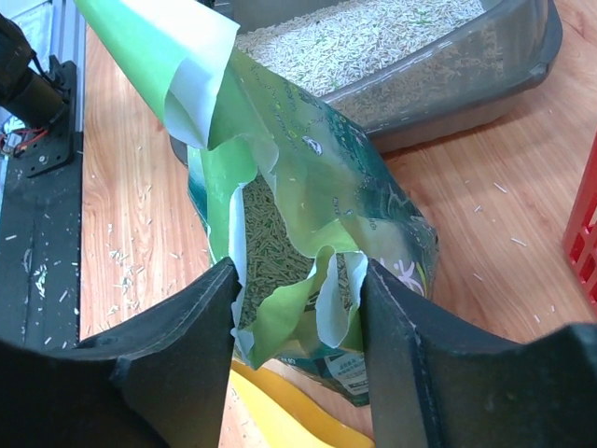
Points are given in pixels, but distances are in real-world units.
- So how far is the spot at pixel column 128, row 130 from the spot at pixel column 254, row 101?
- It comes to 39.6cm.
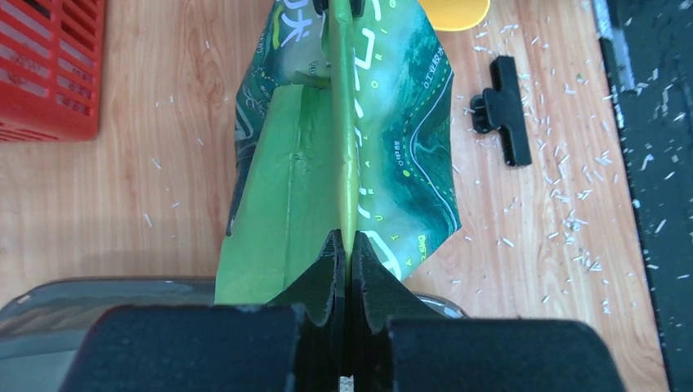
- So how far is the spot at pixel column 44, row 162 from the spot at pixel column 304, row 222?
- It comes to 30.3cm.
